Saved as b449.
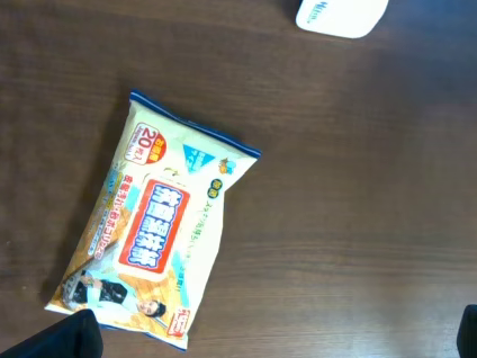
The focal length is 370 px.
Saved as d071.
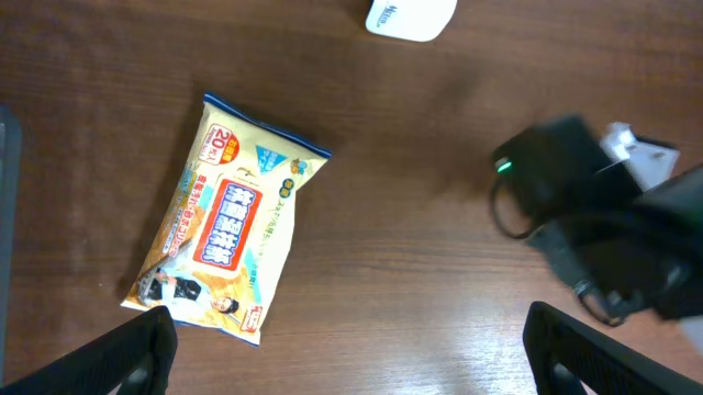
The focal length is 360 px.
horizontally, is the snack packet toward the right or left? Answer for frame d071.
left

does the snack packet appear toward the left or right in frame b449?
left

